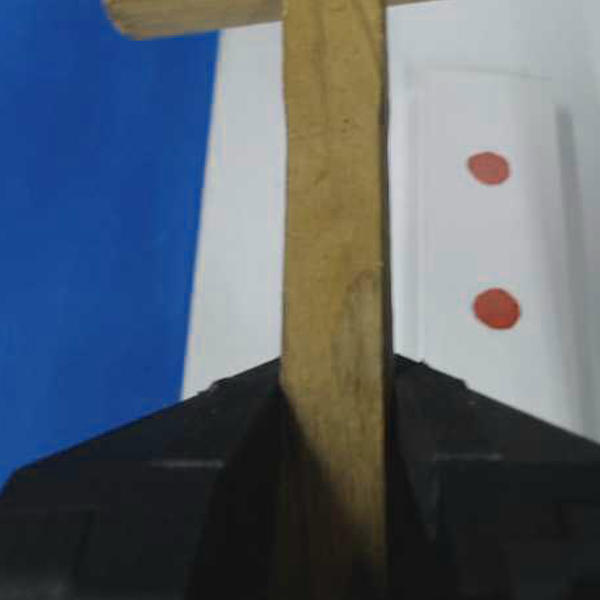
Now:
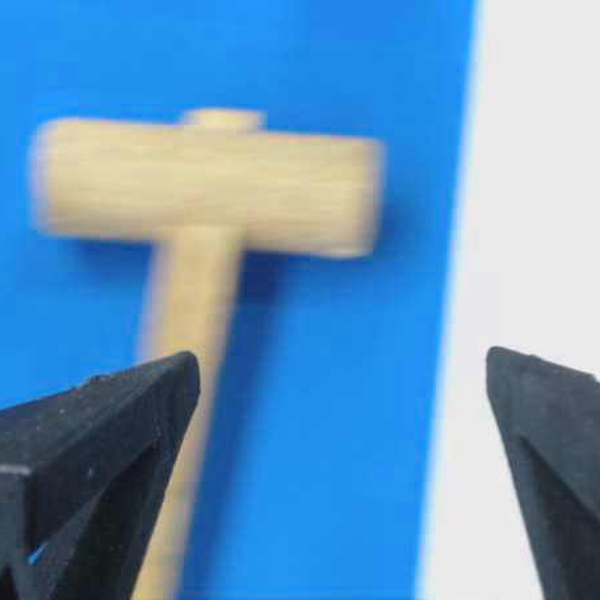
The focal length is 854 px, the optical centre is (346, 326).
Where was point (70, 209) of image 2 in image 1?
out of view
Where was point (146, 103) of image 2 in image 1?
out of view
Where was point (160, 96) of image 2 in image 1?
out of view
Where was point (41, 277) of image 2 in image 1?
out of view
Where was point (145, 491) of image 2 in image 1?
on the gripper
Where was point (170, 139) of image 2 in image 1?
out of view
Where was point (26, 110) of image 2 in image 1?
out of view
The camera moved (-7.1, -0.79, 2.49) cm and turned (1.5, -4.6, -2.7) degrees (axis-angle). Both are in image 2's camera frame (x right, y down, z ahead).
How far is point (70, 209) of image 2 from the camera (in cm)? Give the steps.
Match in image 1: out of view, so can't triangulate
Estimated depth: about 29.6 cm
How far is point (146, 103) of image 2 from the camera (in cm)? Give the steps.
Match in image 1: out of view, so can't triangulate
Estimated depth: about 34.8 cm
